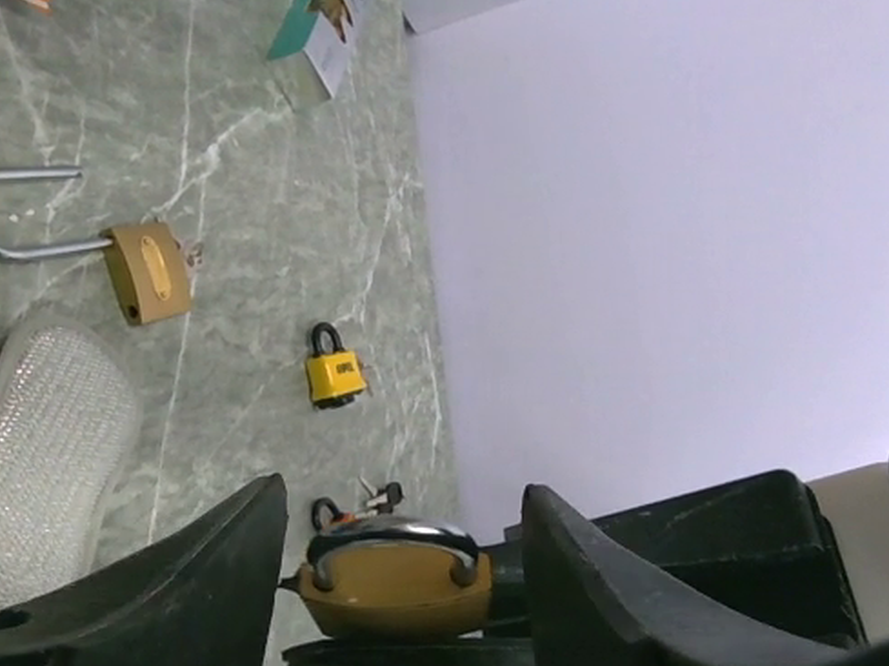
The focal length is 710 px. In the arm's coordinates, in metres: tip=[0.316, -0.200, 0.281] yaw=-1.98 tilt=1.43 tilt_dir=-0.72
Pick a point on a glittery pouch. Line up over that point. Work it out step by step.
Glittery pouch: at (19, 470)
Where the gripper would land: left of the image
Offset right in the image ~ 0.079 m
Offset up in the image ~ 0.053 m
Image right, in the arm's axes = (cos(yaw), sin(yaw)) = (cos(-1.98), sin(-1.98)) = (-0.398, -0.917)
Image up, in the arm's axes = (-sin(yaw), cos(yaw)) = (0.917, -0.398)
Move = offset right * image right + offset up * image up = 0.079 * (-0.398, -0.917) + 0.053 * (0.917, -0.398) = (0.017, -0.094) m
New position = tip + move = (0.316, -0.200) + (0.017, -0.094) = (0.333, -0.294) m
Length of the move = sqrt(0.017**2 + (-0.094)**2) = 0.096 m
Lined up before moving (within 0.02 m)? 0.096 >= 0.02, so no
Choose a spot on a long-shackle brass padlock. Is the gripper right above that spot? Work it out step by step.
Long-shackle brass padlock: at (146, 270)
Where the gripper would land: left of the image
Offset right in the image ~ 0.127 m
Offset up in the image ~ 0.186 m
Image right, in the arm's axes = (cos(yaw), sin(yaw)) = (cos(-1.98), sin(-1.98)) = (-0.398, -0.917)
Image up, in the arm's axes = (-sin(yaw), cos(yaw)) = (0.917, -0.398)
Move = offset right * image right + offset up * image up = 0.127 * (-0.398, -0.917) + 0.186 * (0.917, -0.398) = (0.120, -0.190) m
New position = tip + move = (0.316, -0.200) + (0.120, -0.190) = (0.436, -0.390) m
Length of the move = sqrt(0.120**2 + (-0.190)**2) = 0.225 m
Lined up (within 0.02 m)? 0.225 >= 0.02, so no
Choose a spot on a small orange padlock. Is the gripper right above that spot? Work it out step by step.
Small orange padlock: at (335, 372)
Where the gripper would land: left of the image
Offset right in the image ~ 0.318 m
Offset up in the image ~ 0.195 m
Image right, in the arm's axes = (cos(yaw), sin(yaw)) = (cos(-1.98), sin(-1.98)) = (-0.398, -0.917)
Image up, in the arm's axes = (-sin(yaw), cos(yaw)) = (0.917, -0.398)
Move = offset right * image right + offset up * image up = 0.318 * (-0.398, -0.917) + 0.195 * (0.917, -0.398) = (0.052, -0.369) m
New position = tip + move = (0.316, -0.200) + (0.052, -0.369) = (0.368, -0.569) m
Length of the move = sqrt(0.052**2 + (-0.369)**2) = 0.373 m
Lined up (within 0.02 m)? 0.373 >= 0.02, so no
